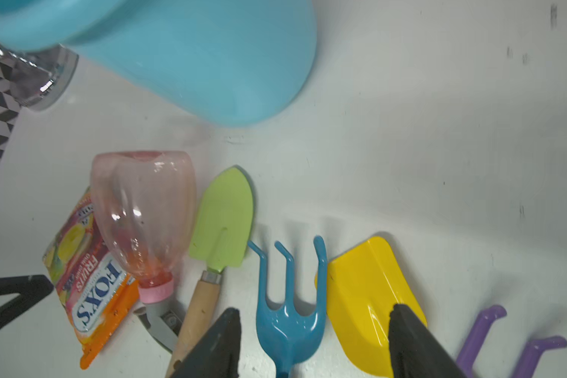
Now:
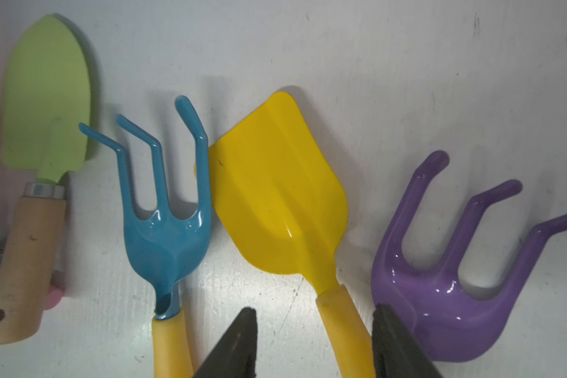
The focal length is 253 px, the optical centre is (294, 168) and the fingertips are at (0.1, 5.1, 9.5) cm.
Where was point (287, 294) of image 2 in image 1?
out of view
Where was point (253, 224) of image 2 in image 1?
[352, 329]
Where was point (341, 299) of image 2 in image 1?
out of view
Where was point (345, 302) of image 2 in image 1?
out of view
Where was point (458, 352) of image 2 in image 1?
out of view
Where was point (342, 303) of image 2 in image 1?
out of view
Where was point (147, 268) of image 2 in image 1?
[270, 349]
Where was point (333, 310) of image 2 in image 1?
out of view
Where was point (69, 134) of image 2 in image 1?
[233, 241]
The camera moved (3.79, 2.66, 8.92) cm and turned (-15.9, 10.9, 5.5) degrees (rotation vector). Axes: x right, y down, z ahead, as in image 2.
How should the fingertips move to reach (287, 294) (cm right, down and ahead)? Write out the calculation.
In image 1: out of view, so can't triangulate
Estimated depth ≈ 14.8 cm
Right of the camera ≈ -0.4 cm
Down from the camera ≈ 6.9 cm
From the fingertips = (right, down, depth) - fingertips = (-0.4, 6.9, 14.8) - (0.1, 5.1, 9.5) = (-0.5, 1.8, 5.3) cm
Between the fingers? no
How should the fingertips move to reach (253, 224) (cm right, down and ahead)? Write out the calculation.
In image 1: (352, 329)
Lens distortion: small
Without the rotation = (352, 329) rotated by (15.9, -10.9, -5.5) degrees = (309, 237)
Shift in x = 309 - 253 = 56 px
Pixels from centre = 309 - 294 = 15 px
Depth = (focal length × move right - pixels from centre × move ahead) / shift = (253 × 3.79 - 15 × 8.92) / 56 = (958.87 - 133.8) / 56 = 825.07 / 56 = 14.7 cm
Right of the camera ≈ -2.4 cm
Down from the camera ≈ 3.1 cm
From the fingertips = (right, down, depth) - fingertips = (-2.4, 3.1, 14.7) - (0.1, 5.1, 9.5) = (-2.5, -2.0, 5.2) cm
Between the fingers? no
